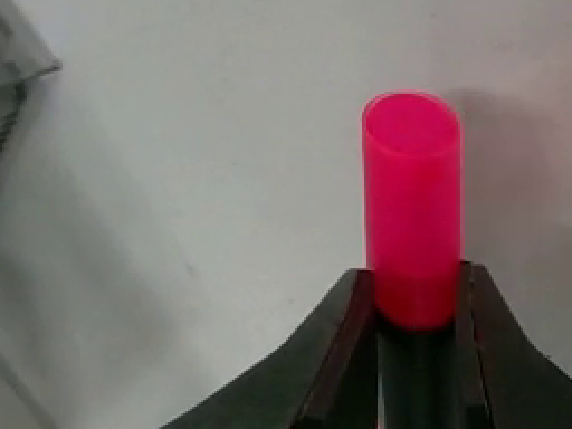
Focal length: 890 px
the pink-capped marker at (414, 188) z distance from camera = 13.3 cm
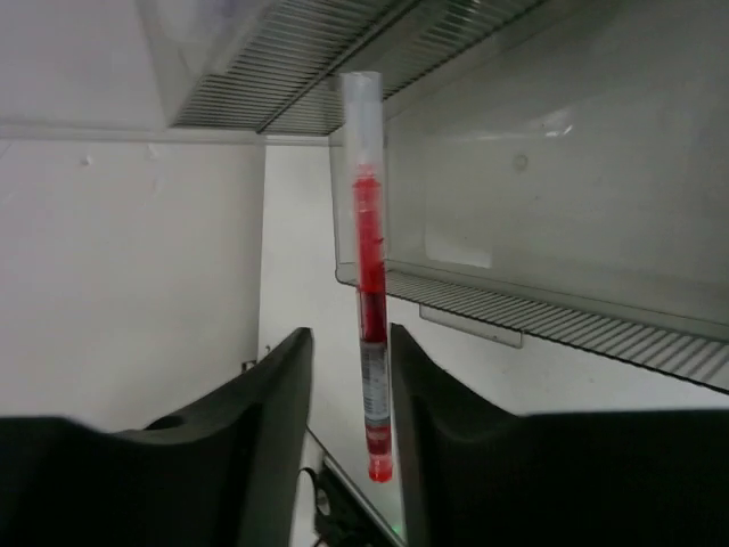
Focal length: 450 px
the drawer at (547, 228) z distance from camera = 24.2 cm
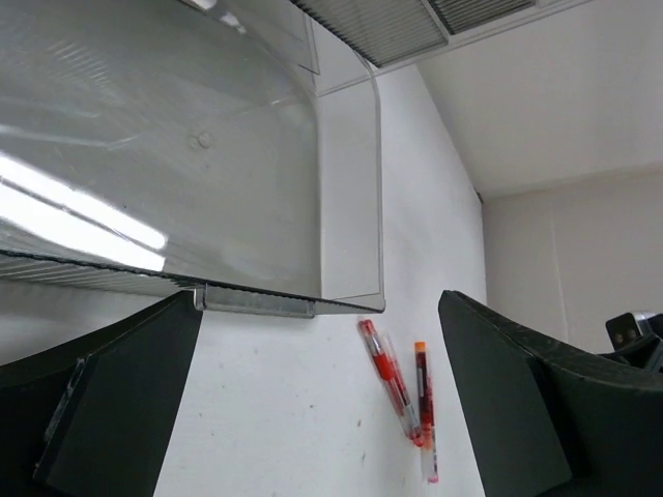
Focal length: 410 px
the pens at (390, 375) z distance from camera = 35.9 cm
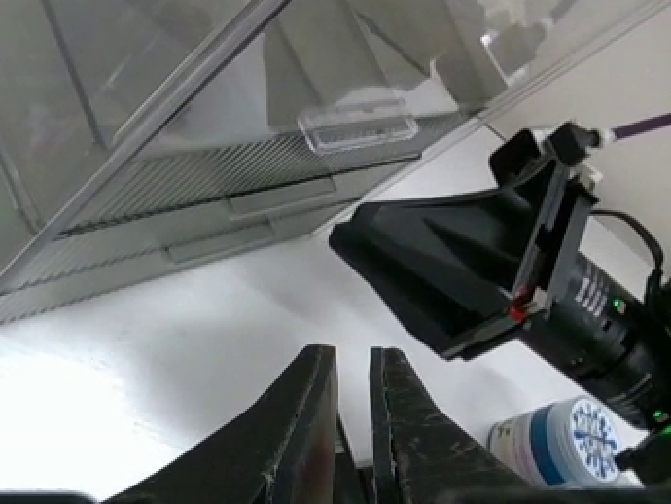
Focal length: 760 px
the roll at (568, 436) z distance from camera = 46.8 cm
